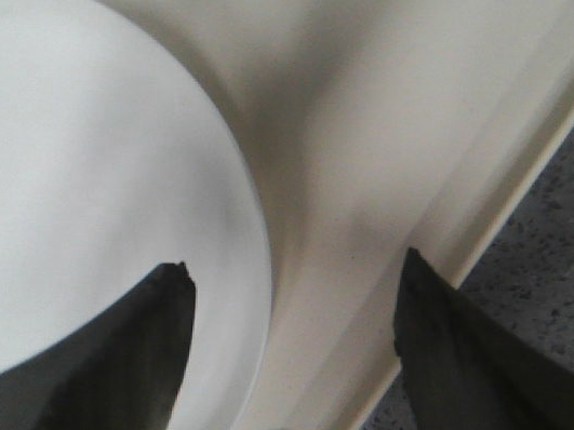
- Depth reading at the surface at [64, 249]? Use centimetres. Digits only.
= 18.5
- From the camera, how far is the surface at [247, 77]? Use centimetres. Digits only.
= 17.0
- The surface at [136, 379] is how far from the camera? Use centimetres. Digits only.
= 9.6
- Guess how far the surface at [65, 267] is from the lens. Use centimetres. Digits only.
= 18.5
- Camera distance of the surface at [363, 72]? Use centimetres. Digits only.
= 16.4
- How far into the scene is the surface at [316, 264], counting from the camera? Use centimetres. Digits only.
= 17.4
